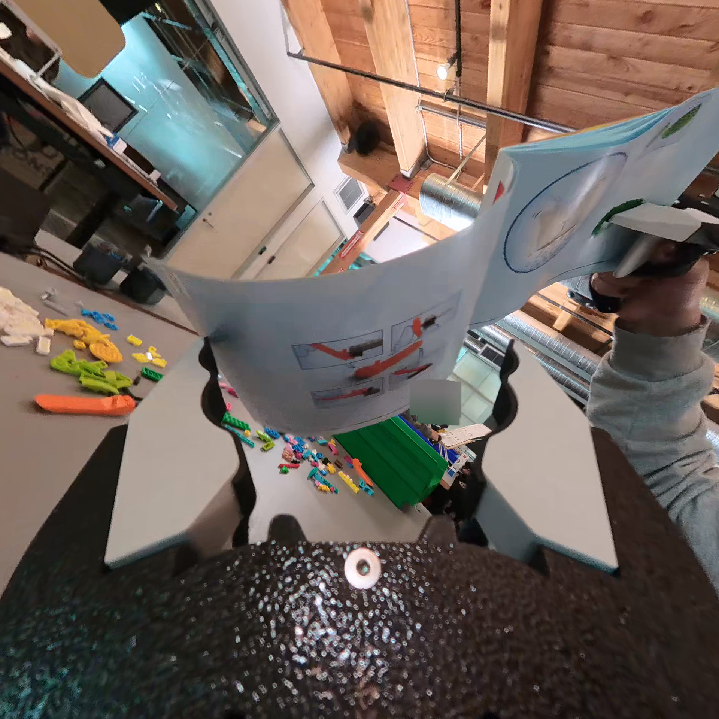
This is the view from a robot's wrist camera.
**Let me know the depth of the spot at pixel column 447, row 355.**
15.8 centimetres

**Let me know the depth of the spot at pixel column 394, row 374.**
14.2 centimetres

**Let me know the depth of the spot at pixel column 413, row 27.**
273.4 centimetres

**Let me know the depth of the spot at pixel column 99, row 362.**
31.9 centimetres

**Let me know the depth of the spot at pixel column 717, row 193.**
27.8 centimetres

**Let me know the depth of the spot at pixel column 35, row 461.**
19.8 centimetres

